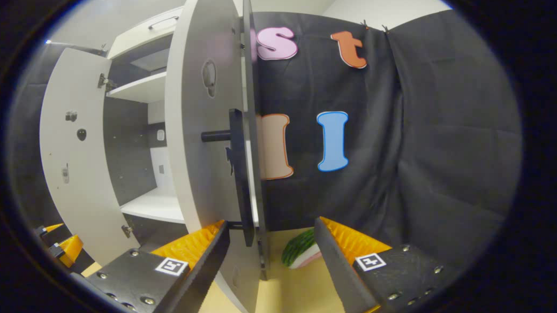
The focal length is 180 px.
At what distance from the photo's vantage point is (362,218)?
88.0 centimetres

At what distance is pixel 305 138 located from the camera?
2.425 ft

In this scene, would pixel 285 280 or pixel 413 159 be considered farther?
pixel 413 159

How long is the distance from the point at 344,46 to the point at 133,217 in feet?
4.287

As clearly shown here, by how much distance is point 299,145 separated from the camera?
742 millimetres

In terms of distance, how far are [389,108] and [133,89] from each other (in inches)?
43.46

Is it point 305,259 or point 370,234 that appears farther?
point 370,234

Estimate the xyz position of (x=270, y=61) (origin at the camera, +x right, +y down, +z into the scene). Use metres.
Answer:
(-0.027, -0.469, 0.640)

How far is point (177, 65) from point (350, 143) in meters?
0.796

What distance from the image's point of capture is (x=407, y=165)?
28.83 inches

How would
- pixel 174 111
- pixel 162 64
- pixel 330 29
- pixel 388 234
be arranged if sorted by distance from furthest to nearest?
pixel 388 234 → pixel 330 29 → pixel 162 64 → pixel 174 111

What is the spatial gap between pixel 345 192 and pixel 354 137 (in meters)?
0.318

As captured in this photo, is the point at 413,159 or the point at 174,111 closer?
the point at 174,111

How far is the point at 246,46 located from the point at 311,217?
2.857 ft

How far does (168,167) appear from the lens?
631 millimetres

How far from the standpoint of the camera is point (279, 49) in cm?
62.2

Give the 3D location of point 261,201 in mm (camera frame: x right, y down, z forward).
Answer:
(-37, 116, 370)

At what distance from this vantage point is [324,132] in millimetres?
742

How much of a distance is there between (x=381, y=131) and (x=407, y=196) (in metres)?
0.447

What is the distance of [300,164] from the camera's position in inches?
30.07

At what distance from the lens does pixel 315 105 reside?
0.709 meters

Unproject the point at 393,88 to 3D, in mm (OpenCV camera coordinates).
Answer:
(633, -405, 701)

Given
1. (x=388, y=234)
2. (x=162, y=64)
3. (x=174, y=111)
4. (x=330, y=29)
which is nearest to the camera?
(x=174, y=111)
